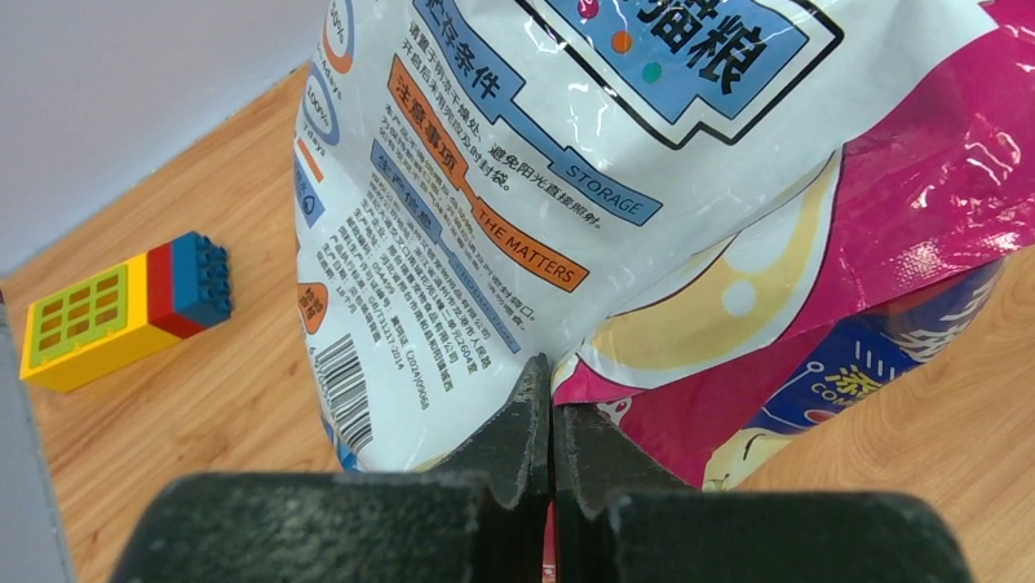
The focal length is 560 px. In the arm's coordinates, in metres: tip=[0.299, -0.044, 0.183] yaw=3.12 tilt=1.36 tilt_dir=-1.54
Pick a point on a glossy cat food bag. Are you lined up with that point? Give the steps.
Glossy cat food bag: at (694, 189)
Spot straight below the gripper: (552, 370)
Offset right in the picture ≈ 0.040 m
Offset up in the picture ≈ 0.014 m
Picture right, in the arm's axes = (cos(yaw), sin(yaw)) = (cos(3.12), sin(3.12)) = (-1.000, 0.022)
Picture up, in the arm's axes = (-sin(yaw), cos(yaw)) = (-0.022, -1.000)
Move = offset right × picture right + offset up × picture up = 0.040 × (-1.000, 0.022) + 0.014 × (-0.022, -1.000) = (-0.040, -0.013) m
Target = tip + move = (0.299, -0.044) + (-0.040, -0.013) = (0.259, -0.057) m
Distance to move = √((-0.040)² + (-0.013)²) = 0.042 m
Lined up (within 0.02 m)? 0.042 ≥ 0.02, so no
